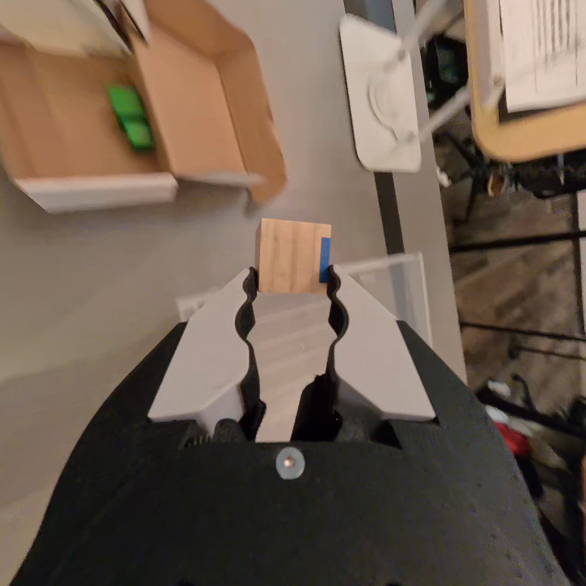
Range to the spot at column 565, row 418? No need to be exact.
It's 199 cm away.
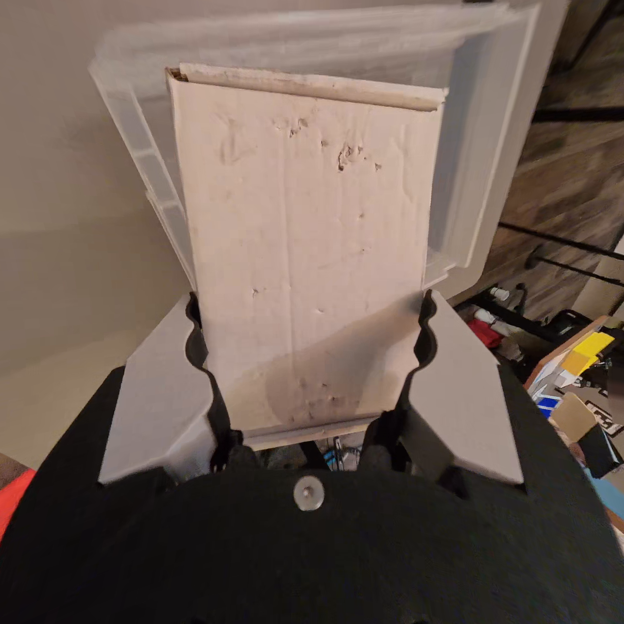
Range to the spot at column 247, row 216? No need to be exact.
It's 10 cm away.
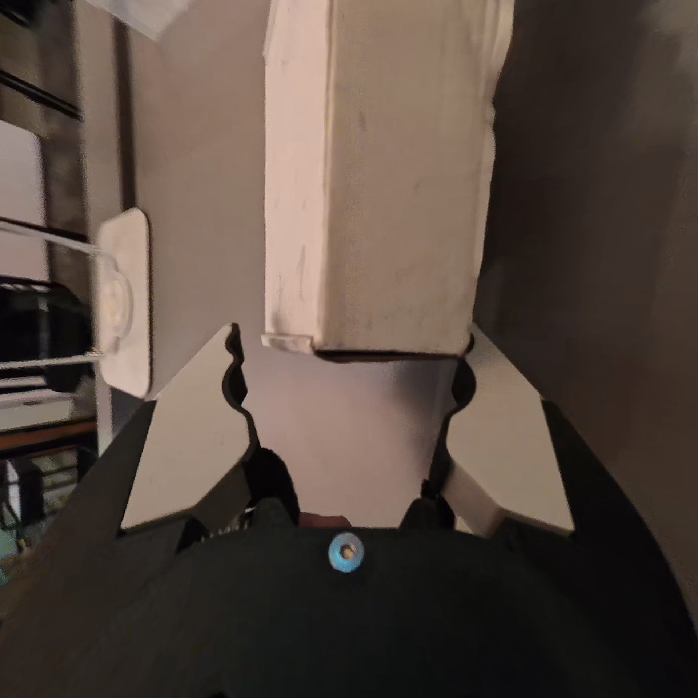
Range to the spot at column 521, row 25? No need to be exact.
It's 13 cm away.
